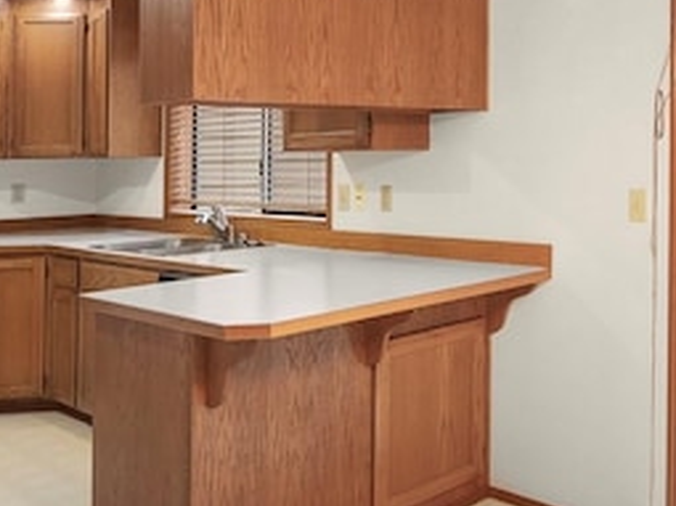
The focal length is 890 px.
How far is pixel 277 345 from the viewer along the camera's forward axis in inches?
108

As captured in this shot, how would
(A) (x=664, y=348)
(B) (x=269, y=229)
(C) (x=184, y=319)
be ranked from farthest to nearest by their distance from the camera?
(B) (x=269, y=229) > (A) (x=664, y=348) > (C) (x=184, y=319)

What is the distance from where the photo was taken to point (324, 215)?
4.37 metres

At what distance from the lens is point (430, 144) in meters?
3.68

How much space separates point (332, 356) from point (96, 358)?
709 millimetres

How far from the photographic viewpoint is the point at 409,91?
3.22 metres

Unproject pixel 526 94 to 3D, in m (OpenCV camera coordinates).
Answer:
(0.71, -0.60, 3.29)

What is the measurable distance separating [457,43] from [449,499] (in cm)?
172

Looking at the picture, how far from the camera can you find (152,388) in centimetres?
269

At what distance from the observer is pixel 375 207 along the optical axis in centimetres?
398

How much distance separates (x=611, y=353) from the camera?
301 centimetres

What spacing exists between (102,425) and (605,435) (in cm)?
165

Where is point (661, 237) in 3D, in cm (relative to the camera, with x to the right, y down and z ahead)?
(108, -5, 283)

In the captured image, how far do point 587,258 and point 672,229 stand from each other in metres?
0.38

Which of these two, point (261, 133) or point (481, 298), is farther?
point (261, 133)

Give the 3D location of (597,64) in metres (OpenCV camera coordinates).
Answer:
(0.91, -0.66, 3.02)

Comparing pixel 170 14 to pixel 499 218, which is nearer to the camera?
pixel 170 14

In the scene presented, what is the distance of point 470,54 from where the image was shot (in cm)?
339

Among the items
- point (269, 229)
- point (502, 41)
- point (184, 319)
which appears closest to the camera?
point (184, 319)

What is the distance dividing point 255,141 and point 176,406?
2.46 m

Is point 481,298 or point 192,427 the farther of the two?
point 481,298

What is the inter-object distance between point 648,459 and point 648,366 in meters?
0.32

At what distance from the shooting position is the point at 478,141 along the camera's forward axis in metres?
3.49
